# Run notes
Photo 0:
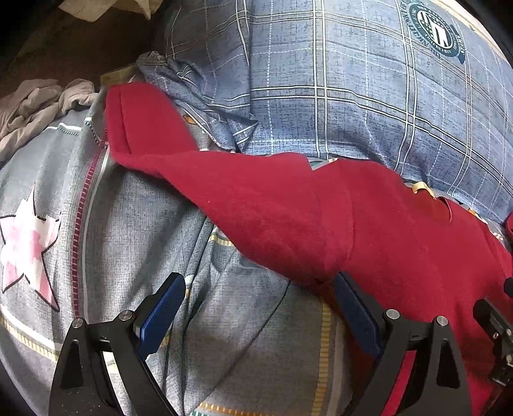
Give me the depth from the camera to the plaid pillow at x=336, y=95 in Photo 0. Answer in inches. 10.3
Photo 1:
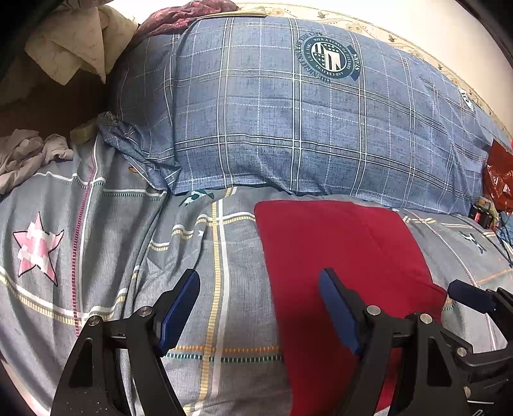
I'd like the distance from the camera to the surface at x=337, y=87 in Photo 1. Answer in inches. 12.4
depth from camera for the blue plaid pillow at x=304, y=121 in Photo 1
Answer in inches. 13.6
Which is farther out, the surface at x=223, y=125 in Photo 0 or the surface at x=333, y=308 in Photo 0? surface at x=223, y=125 in Photo 0
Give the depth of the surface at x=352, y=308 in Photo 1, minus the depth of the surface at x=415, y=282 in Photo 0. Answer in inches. -1.8
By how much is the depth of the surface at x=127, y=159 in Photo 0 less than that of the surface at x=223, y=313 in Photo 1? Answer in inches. 1.0
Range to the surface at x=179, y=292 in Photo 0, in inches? 4.0
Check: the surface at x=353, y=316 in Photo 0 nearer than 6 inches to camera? yes
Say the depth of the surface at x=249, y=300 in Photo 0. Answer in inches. 6.1
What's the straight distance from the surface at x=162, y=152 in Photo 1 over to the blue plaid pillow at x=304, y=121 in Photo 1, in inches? 11.3
